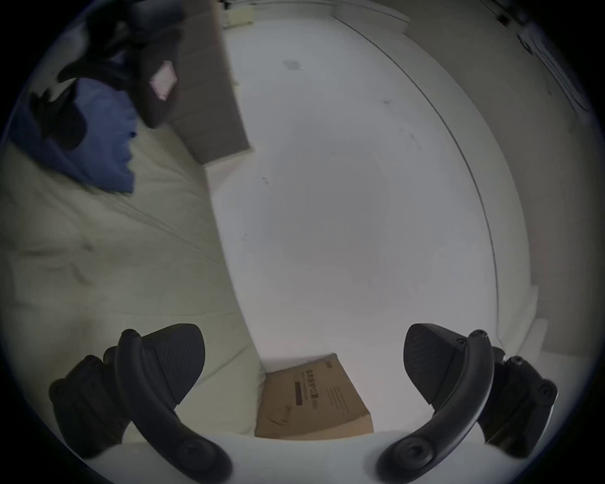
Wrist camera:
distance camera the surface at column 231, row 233 Approximately 109.4 cm
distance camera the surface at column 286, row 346 Approximately 103.2 cm
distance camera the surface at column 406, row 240 Approximately 117.2 cm
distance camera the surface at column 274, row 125 Approximately 121.7 cm
